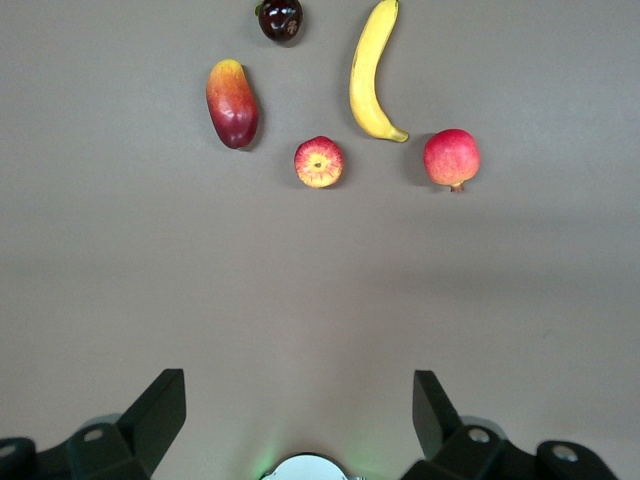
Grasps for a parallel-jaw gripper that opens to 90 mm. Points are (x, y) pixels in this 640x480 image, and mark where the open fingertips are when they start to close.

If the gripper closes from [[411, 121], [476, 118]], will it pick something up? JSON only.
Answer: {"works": false, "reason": "misses"}

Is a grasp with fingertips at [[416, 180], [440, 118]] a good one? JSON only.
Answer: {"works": false, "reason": "slips"}

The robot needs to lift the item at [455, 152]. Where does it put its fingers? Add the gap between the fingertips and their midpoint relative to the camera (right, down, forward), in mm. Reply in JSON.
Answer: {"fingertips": [[445, 191], [456, 126]], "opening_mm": 90, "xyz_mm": [179, -120, 545]}

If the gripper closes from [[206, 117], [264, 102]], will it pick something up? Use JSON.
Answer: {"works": true}

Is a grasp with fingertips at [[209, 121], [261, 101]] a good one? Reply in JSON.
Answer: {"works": true}

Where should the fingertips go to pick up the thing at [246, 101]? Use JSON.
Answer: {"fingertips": [[206, 113], [262, 98]]}

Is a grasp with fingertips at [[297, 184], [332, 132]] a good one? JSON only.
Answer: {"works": true}

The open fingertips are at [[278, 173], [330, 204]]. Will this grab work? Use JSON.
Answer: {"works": false, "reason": "slips"}

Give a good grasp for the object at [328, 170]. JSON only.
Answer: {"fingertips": [[315, 130], [324, 192]]}

